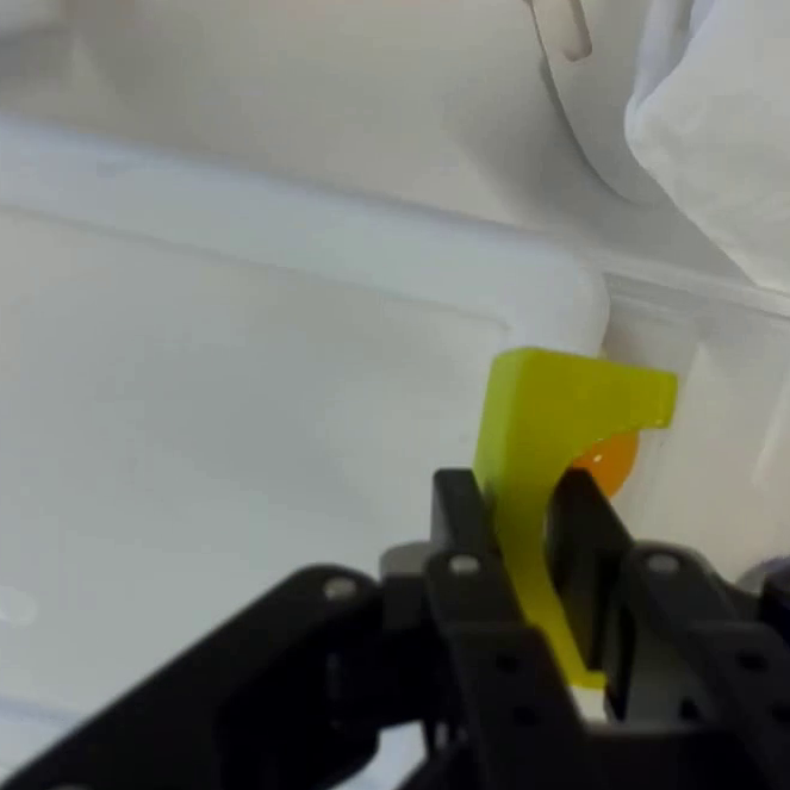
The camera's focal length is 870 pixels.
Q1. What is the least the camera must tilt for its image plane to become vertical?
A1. 76°

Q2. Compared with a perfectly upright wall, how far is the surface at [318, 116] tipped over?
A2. 90°

